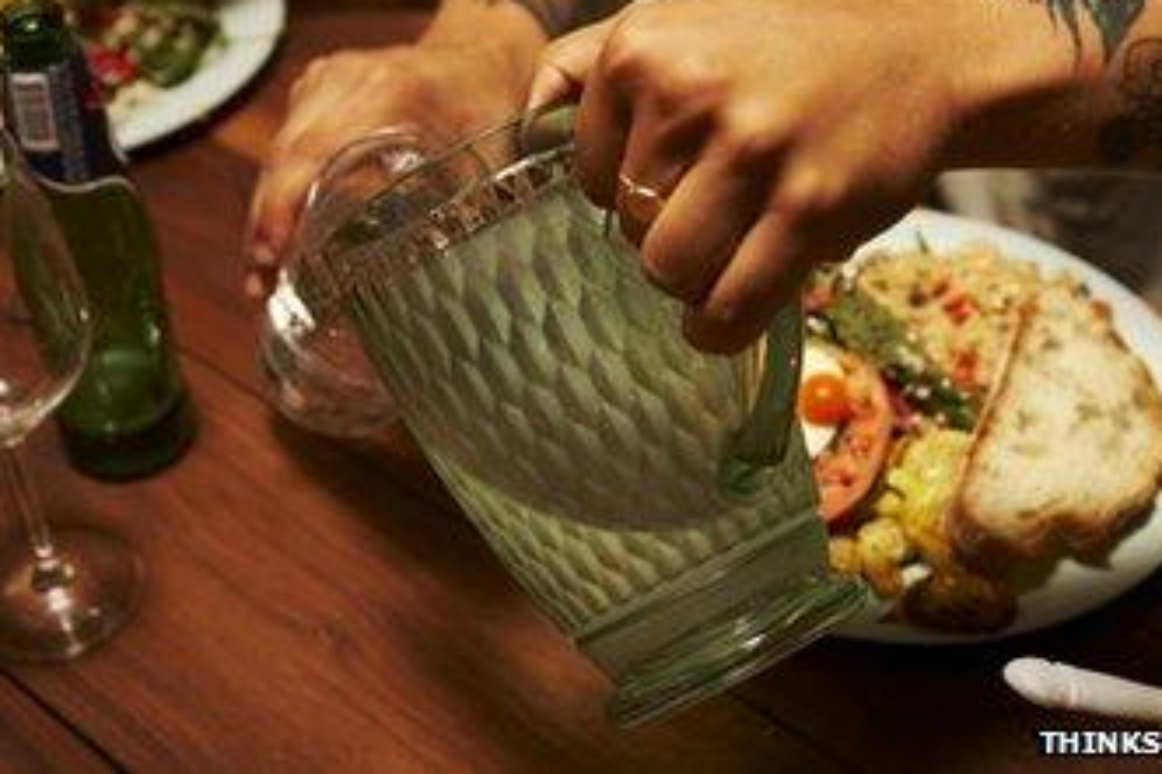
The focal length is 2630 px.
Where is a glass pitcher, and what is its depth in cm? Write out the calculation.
Pixel: (589, 422)
Endpoints: (400, 183), (778, 653)
Size in the image = √((778 − 400)² + (653 − 183)²) = 603 px
Actual size ≈ 19.8 cm
Distance from the camera = focal length × actual size / size in the image = 2630 × 19.8 / 603 = 86.4 cm
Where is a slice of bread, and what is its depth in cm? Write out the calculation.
Pixel: (1062, 439)
Endpoints: (1023, 558), (1104, 309)
Size in the image = √((1104 − 1023)² + (558 − 309)²) = 262 px
Actual size ≈ 10.2 cm
Distance from the camera = focal length × actual size / size in the image = 2630 × 10.2 / 262 = 102.4 cm
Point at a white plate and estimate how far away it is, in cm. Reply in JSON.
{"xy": [134, 127], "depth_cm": 133.1}
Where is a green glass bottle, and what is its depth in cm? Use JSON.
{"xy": [103, 250], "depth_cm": 112.6}
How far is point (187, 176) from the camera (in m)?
1.312
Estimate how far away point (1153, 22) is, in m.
0.930
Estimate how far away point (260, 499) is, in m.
1.097
